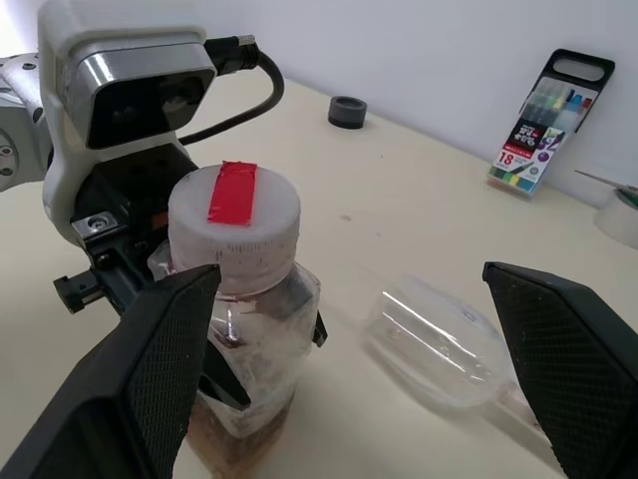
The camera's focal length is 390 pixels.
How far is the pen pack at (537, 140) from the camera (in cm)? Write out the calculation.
Physical span ≈ 20.3 cm
Opposite edges: (511, 188), (586, 55)
Span in pixels = √((586 − 511)² + (188 − 55)²) = 153 px
Distance from the camera = focal length × physical span / span in pixels = 390 × 20.3 / 153 = 51.7 cm
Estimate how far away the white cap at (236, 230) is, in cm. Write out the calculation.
Physical span ≈ 4.0 cm
Opposite edges: (168, 230), (298, 230)
Span in pixels = 298 − 168 = 130 px
Distance from the camera = focal length × physical span / span in pixels = 390 × 4.0 / 130 = 12.0 cm
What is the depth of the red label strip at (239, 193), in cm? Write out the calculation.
Physical span ≈ 1.2 cm
Opposite edges: (214, 190), (253, 195)
Span in pixels = √((253 − 214)² + (195 − 190)²) = 39 px
Distance from the camera = focal length × physical span / span in pixels = 390 × 1.2 / 39 = 12.0 cm
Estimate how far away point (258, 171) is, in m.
0.13
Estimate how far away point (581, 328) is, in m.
0.07
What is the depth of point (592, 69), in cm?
52.7
